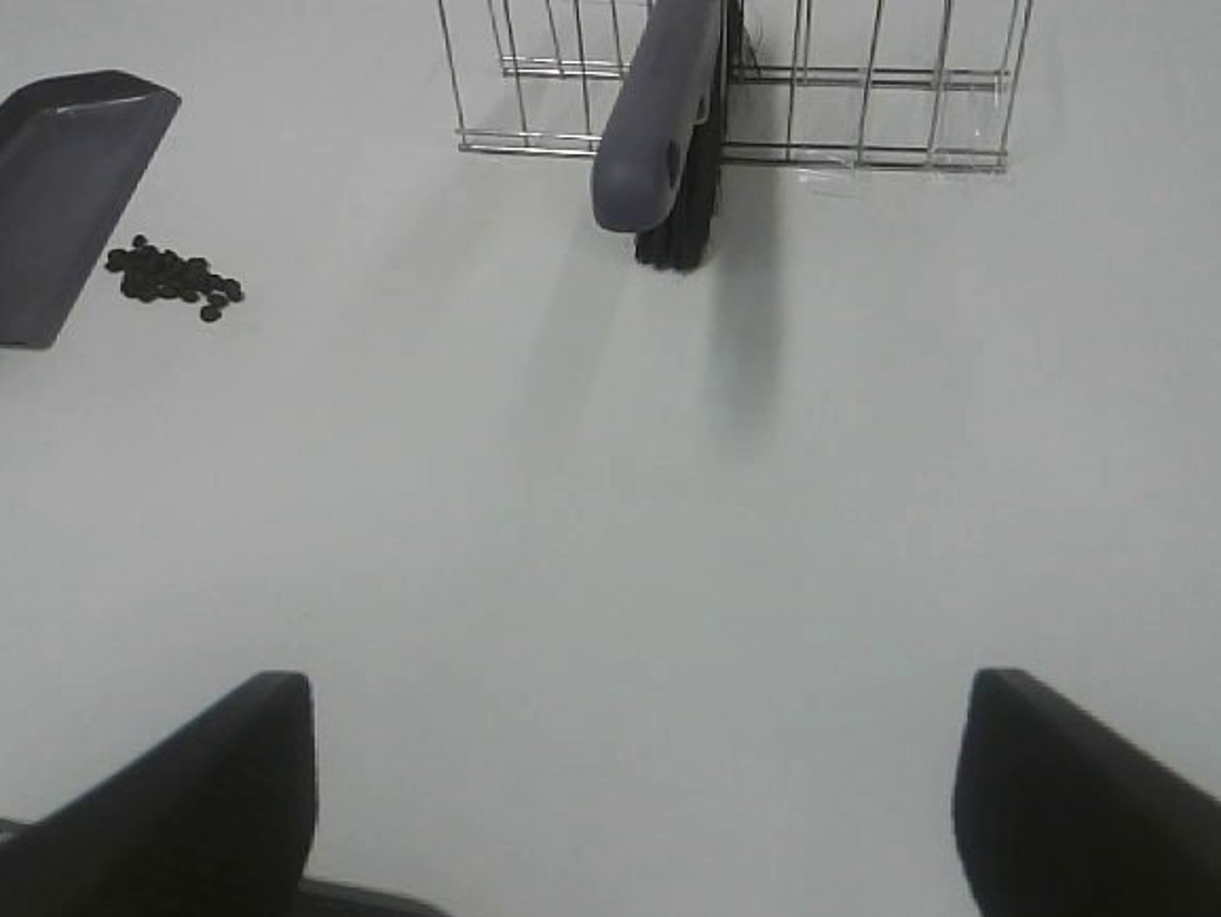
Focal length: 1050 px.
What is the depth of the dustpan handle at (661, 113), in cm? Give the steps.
Real size ≈ 2.8 cm
Edge pixels: (618, 98), (693, 125)
Size in pixels = √((693 - 618)² + (125 - 98)²) = 80 px
Depth = focal length × real size / size in pixels = 1050 × 2.8 / 80 = 36.8 cm
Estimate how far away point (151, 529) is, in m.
0.442
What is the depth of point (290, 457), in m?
0.462
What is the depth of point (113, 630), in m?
0.412
